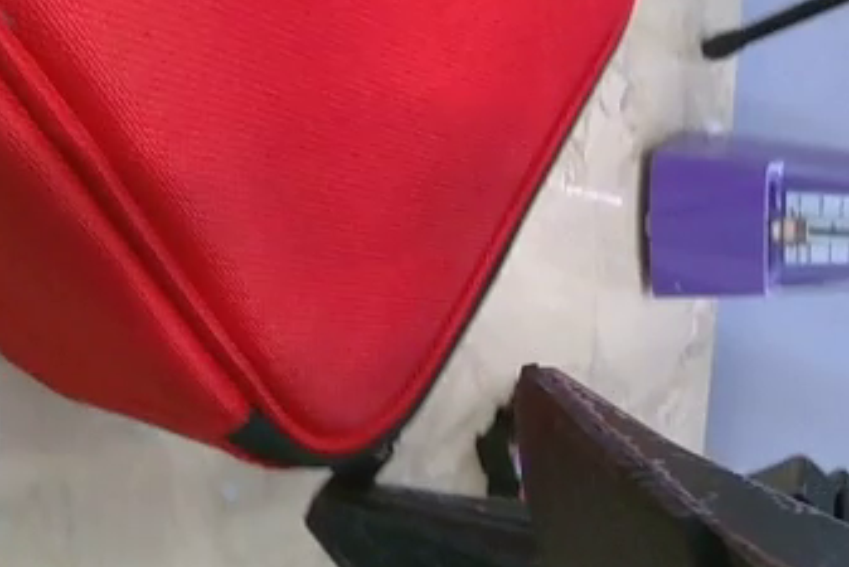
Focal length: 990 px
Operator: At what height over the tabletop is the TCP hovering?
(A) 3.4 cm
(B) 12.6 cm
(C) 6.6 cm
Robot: B
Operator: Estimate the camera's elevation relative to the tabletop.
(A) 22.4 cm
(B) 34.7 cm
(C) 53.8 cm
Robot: A
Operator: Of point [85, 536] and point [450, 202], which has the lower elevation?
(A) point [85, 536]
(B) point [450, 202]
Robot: A
